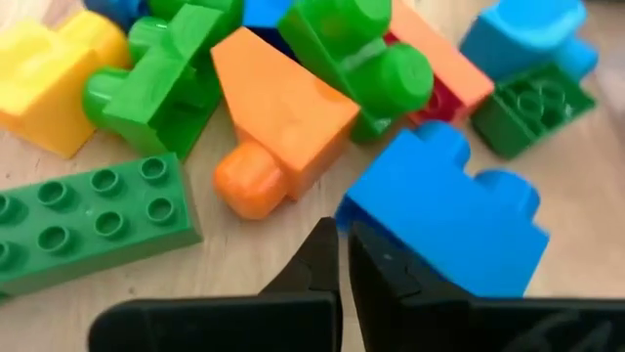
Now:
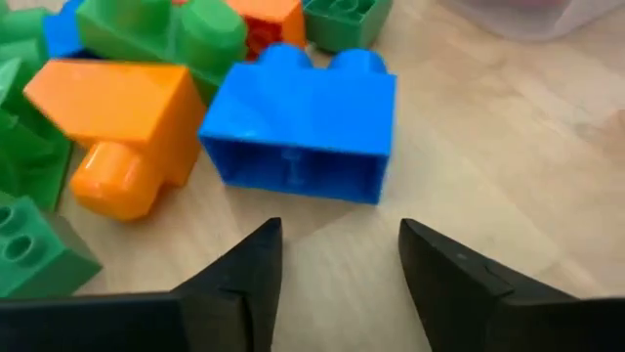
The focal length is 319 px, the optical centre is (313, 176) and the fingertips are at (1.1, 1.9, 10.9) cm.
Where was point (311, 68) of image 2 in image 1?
[465, 169]
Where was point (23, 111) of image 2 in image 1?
[201, 66]
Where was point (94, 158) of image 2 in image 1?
[243, 157]
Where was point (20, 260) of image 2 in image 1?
[158, 221]
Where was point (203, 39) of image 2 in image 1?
[389, 92]
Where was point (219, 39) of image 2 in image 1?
[402, 98]
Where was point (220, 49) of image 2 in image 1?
[397, 106]
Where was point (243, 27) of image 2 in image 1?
[429, 95]
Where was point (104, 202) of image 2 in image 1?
[235, 200]
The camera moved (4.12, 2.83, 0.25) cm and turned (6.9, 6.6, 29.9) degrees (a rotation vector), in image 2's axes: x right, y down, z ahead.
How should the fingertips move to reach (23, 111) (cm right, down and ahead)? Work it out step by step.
Same point in image 1: (201, 66)
Lens distortion: small
Corrected for the turn = (201, 66) rotated by (-6.9, -6.6, -29.9) degrees = (130, 182)
Shift in x = 130 - 23 = 107 px
Pixels from centre = 130 - 313 = -183 px
Depth = (focal length × move right - pixels from centre × move ahead) / shift = (319 × 4.12 - (-183) × 0.25) / 107 = (1314.28 - (-45.75)) / 107 = 1360.03 / 107 = 12.7 cm
Right of the camera ≈ -11.7 cm
Down from the camera ≈ -2.6 cm
From the fingertips = (right, down, depth) - fingertips = (-11.7, -2.6, 12.7) - (1.1, 1.9, 10.9) = (-12.8, -4.5, 1.8) cm
Is that point where the fingertips would close? no
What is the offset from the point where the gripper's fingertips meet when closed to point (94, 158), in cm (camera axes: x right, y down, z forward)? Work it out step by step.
Same point in image 1: (243, 157)
Lens distortion: small
Corrected for the turn = (243, 157) rotated by (-6.9, -6.6, -29.9) degrees = (214, 242)
Shift in x = 214 - 94 = 120 px
Pixels from centre = 214 - 313 = -99 px
Depth = (focal length × move right - pixels from centre × move ahead) / shift = (319 × 4.12 - (-99) × 0.25) / 120 = (1314.28 - (-24.75)) / 120 = 1339.03 / 120 = 11.2 cm
Right of the camera = (x - centre x) × depth / focal length = (94 - 313) × 11.2 / 319 = -7.7 cm
Down from the camera = (y - centre y) × depth / focal length = (158 - 176) × 11.2 / 319 = -0.6 cm
From the fingertips = (right, down, depth) - fingertips = (-7.7, -0.6, 11.2) - (1.1, 1.9, 10.9) = (-8.8, -2.5, 0.3) cm
Is that point where the fingertips would close? no
